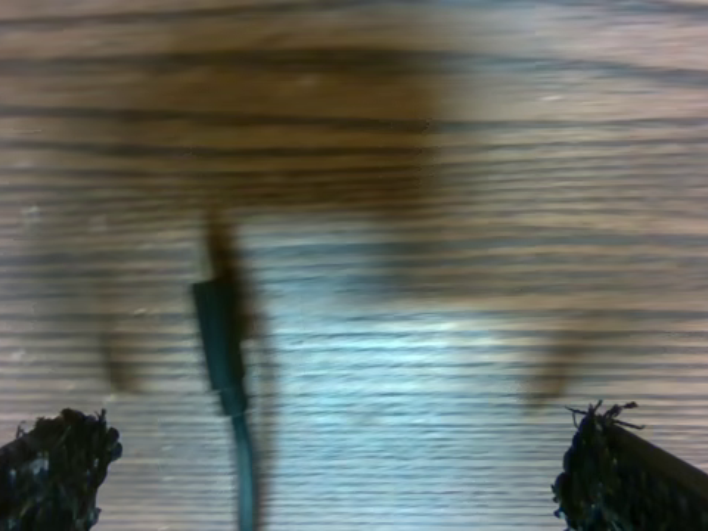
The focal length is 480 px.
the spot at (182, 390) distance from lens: 10.7 cm
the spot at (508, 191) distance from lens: 8.9 cm
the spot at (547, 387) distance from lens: 10.7 cm
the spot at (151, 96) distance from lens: 8.2 cm
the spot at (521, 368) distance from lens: 10.5 cm
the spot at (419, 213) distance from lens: 9.1 cm
